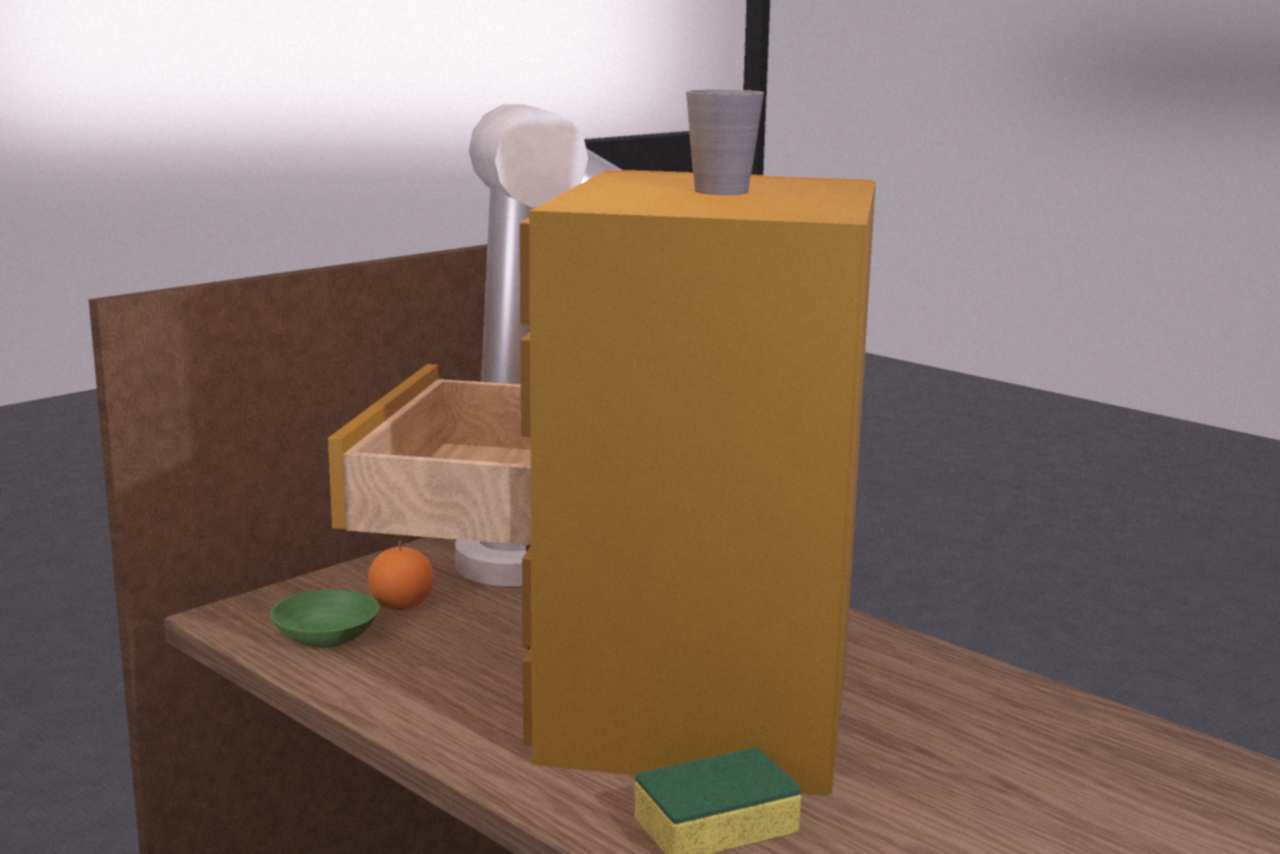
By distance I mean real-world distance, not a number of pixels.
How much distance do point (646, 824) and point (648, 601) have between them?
7.03 inches

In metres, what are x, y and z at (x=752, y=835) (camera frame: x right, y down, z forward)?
(0.089, 0.324, 1.155)

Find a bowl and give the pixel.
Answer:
(325, 616)

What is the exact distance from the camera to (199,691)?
5.545 ft

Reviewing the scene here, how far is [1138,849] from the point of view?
1.161 meters

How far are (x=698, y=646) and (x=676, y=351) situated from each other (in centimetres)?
25.2

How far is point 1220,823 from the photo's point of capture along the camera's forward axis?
120.0 centimetres

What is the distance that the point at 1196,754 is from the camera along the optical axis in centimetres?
130.9

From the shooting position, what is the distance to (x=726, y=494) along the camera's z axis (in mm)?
1171

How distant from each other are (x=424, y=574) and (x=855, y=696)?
0.479 m

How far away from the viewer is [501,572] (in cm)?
164.1

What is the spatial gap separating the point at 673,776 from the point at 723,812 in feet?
0.195

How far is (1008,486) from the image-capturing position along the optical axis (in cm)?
479.6

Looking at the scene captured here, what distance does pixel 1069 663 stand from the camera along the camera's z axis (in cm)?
351.7

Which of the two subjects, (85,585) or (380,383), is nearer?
(380,383)

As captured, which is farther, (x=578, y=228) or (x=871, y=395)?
(x=871, y=395)

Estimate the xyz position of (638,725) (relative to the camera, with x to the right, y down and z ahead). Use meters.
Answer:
(-0.001, 0.255, 1.243)

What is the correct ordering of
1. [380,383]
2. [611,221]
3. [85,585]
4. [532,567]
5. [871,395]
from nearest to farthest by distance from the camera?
[611,221]
[532,567]
[380,383]
[85,585]
[871,395]
